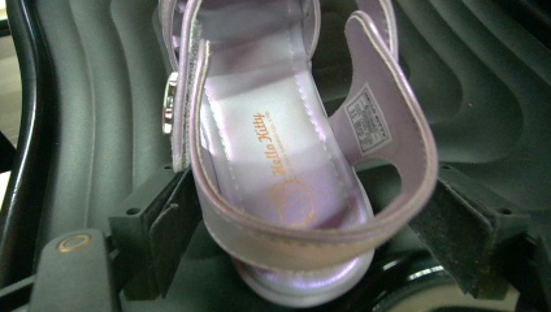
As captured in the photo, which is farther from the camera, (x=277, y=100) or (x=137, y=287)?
(x=277, y=100)

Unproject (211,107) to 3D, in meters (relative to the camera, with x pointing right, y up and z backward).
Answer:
(-0.026, 0.020, -0.113)

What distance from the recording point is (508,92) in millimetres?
147

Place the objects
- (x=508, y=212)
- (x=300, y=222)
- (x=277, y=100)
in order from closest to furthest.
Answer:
(x=508, y=212) → (x=300, y=222) → (x=277, y=100)

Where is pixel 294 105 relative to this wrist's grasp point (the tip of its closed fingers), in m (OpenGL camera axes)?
(-0.002, 0.028, -0.002)

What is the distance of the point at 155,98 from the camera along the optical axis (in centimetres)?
14.2

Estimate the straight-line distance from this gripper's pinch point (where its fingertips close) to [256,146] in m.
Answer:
0.021

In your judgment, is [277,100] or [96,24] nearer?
[277,100]

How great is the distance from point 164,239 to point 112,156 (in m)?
0.080

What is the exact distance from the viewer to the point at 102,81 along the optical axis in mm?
146

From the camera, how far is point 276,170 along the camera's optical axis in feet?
0.372

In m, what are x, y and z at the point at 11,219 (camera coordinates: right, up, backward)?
(-0.103, -0.024, -0.109)

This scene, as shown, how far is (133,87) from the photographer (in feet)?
0.476

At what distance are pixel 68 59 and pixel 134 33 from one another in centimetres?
3.7

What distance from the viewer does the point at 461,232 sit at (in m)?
0.069

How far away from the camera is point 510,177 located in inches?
4.83

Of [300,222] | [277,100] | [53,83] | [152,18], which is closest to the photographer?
[300,222]

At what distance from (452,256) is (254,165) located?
0.237 feet

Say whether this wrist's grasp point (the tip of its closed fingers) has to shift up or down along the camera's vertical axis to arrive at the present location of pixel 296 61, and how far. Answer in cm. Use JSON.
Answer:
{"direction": "up", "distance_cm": 5.1}

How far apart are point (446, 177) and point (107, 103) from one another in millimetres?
150

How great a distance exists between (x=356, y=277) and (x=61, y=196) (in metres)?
0.124

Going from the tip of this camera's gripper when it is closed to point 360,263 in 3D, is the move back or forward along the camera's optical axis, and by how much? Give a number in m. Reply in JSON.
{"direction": "back", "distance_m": 0.020}

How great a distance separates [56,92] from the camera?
14.0cm

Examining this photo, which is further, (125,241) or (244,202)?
(244,202)

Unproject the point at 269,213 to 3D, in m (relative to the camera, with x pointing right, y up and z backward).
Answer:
(-0.002, -0.020, -0.098)

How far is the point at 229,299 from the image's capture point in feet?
0.342

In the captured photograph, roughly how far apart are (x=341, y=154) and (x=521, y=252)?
56mm
